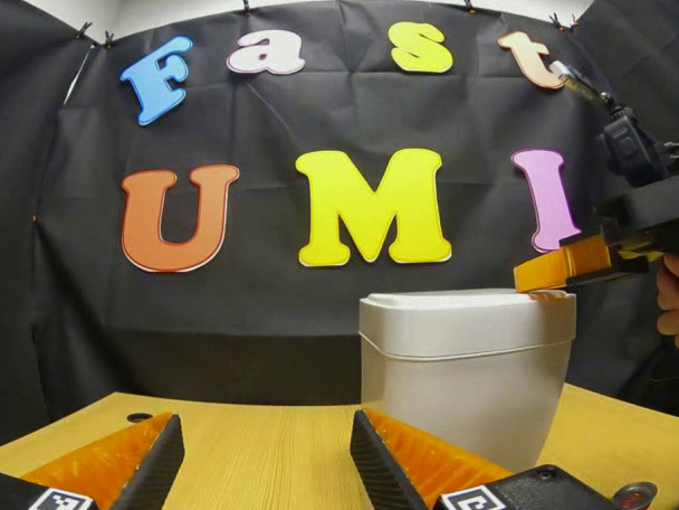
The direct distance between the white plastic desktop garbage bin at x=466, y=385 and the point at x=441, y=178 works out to 61.2 cm.
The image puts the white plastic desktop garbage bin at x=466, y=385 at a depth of 24.7 cm.
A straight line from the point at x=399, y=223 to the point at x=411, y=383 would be 53.0 cm long.
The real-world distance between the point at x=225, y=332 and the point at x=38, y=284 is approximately 48.1 cm.
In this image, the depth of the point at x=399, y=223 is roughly 74.1 cm.
